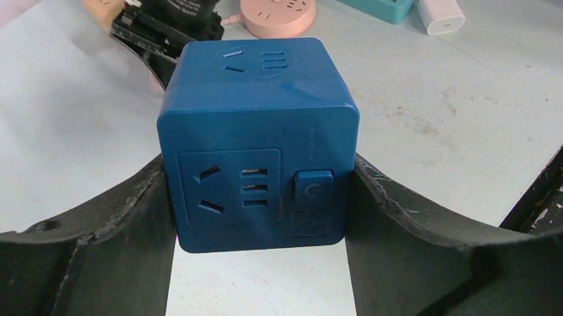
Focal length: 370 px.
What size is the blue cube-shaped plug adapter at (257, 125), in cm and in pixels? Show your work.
Real size ≈ 7.5 cm
Opposite edges: (255, 40), (262, 248)
Size in pixels = sqrt((262 - 255)^2 + (248 - 40)^2) = 208 px
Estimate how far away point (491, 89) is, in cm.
41.4
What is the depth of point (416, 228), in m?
0.071
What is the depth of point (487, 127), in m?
0.394
